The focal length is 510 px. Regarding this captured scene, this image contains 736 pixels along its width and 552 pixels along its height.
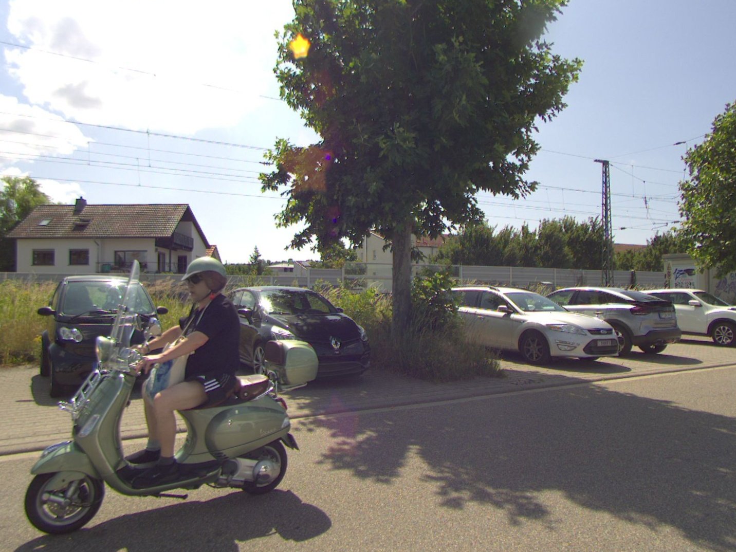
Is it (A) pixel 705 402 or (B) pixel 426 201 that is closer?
(A) pixel 705 402

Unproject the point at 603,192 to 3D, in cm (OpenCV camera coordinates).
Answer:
(2040, -696, 4530)

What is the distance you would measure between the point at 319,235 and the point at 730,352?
9786 mm

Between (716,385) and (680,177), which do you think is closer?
(716,385)

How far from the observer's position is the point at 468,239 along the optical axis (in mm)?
45750

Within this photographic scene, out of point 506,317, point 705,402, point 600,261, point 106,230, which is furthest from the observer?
point 600,261

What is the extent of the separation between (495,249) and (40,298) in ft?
131

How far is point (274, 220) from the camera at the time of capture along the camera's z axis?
1141 centimetres

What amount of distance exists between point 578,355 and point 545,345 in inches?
65.5

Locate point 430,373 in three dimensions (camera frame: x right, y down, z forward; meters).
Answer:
(0.98, 1.48, 7.99)

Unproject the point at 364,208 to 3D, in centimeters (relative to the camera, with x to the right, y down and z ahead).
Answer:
(-8, -112, 883)

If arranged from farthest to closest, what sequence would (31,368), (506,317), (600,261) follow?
(600,261) → (506,317) → (31,368)

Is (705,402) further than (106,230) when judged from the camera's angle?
No

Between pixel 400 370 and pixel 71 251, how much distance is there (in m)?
46.6

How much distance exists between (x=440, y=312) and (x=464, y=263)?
30450mm

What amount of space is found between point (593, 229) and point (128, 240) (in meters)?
43.9

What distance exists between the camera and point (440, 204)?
9.26 metres

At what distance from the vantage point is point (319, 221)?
34.0ft

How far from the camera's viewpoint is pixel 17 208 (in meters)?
49.9

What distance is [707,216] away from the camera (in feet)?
62.0

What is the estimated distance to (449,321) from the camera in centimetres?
928

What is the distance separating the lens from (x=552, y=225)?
4883 centimetres

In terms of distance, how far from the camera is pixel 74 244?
1666 inches
